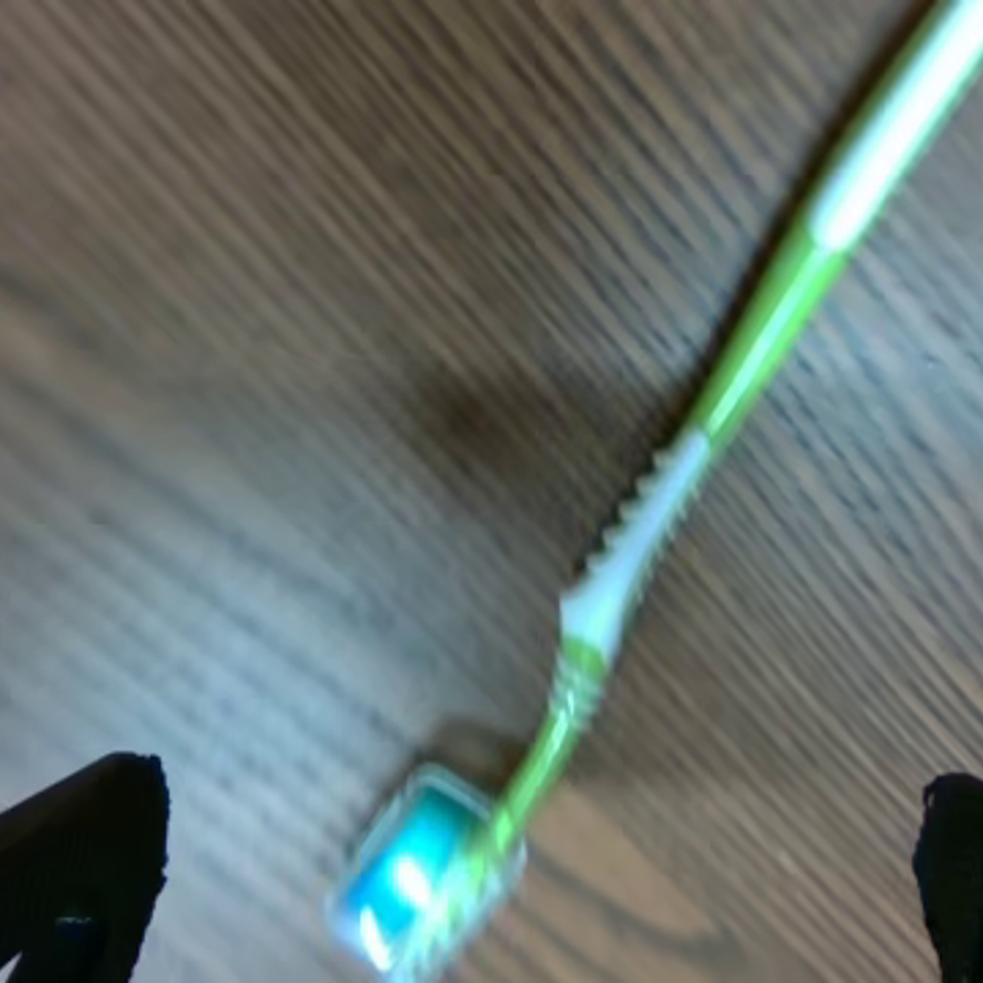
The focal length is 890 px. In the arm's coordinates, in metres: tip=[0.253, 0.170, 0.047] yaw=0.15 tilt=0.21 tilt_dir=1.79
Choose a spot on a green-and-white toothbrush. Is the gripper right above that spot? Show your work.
Green-and-white toothbrush: at (700, 468)
Spot straight below the gripper: (535, 617)
Error right in the image ≈ 0.025 m
Error up in the image ≈ 0.028 m
Image right, in the arm's axes = (cos(yaw), sin(yaw)) = (cos(0.15), sin(0.15)) = (0.989, 0.149)
Image up, in the arm's axes = (-sin(yaw), cos(yaw)) = (-0.149, 0.989)
Move = error right × image right + error up × image up = 0.025 × (0.989, 0.149) + 0.028 × (-0.149, 0.989) = (0.021, 0.031) m
Goal = tip + move = (0.253, 0.170) + (0.021, 0.031) = (0.274, 0.201) m
Distance to move = √(0.021² + 0.031²) = 0.037 m
Lined up (within 0.02 m)? 0.037 ≥ 0.02, so no
